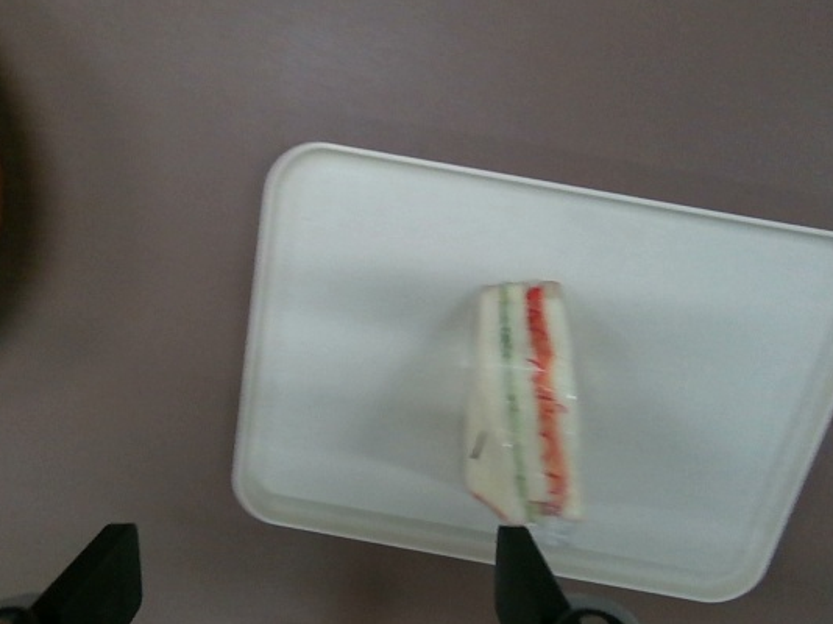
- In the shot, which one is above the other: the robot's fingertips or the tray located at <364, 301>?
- The tray located at <364, 301>
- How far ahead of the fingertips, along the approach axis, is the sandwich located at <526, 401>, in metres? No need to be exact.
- Roughly 0.19m
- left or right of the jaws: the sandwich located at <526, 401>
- Right
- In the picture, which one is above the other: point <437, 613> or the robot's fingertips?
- The robot's fingertips
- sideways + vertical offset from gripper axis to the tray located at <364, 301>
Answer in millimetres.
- Right 11mm, then up 37mm
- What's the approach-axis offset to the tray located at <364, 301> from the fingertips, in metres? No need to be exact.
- Roughly 0.24m
